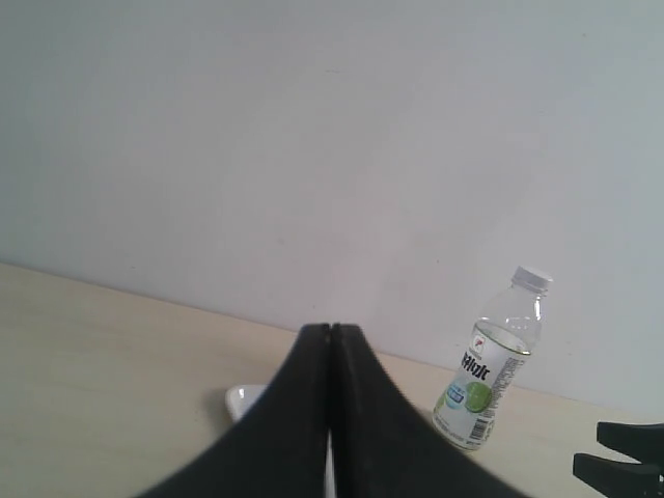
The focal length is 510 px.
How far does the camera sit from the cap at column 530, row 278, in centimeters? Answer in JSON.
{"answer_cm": 54.6}

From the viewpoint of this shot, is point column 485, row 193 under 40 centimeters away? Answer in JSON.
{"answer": false}

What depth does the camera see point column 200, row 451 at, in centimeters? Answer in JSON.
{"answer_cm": 45.1}

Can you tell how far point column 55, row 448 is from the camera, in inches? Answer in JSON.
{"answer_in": 15.6}

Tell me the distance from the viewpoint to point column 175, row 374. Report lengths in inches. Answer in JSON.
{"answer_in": 21.4}

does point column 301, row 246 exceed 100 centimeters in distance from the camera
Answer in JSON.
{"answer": false}

